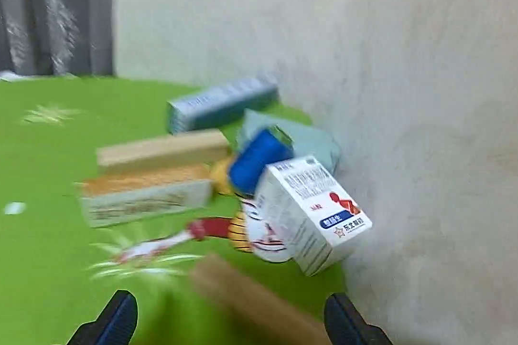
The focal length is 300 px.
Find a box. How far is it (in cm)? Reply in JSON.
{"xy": [312, 213], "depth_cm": 16.5}
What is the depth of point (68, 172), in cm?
20.6
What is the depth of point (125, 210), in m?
0.18
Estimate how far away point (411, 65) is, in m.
0.16
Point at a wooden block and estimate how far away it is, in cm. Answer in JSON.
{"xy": [216, 280], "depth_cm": 15.7}
